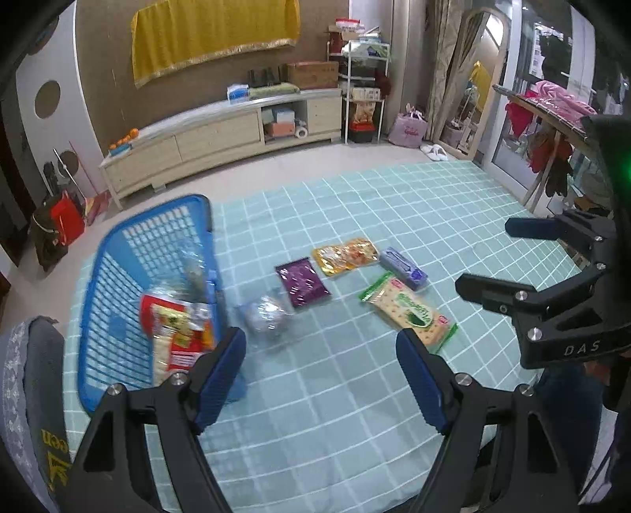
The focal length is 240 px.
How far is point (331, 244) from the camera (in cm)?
39.8
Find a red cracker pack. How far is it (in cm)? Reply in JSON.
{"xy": [178, 339], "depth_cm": 23.4}
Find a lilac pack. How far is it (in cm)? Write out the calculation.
Position in the image: (404, 268)
Edge pixels: (381, 251), (426, 286)
Apparent size = √((426 - 381)² + (286 - 251)²) = 57 px
True size ≈ 8.6 cm
Depth = focal length · true size / apparent size = 240 · 8.6 / 57 = 36.2 cm
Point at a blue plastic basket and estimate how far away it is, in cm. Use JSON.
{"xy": [118, 276], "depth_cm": 25.5}
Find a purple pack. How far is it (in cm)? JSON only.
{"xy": [302, 282], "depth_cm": 33.9}
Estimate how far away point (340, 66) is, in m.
1.27
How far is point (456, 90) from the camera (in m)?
1.45
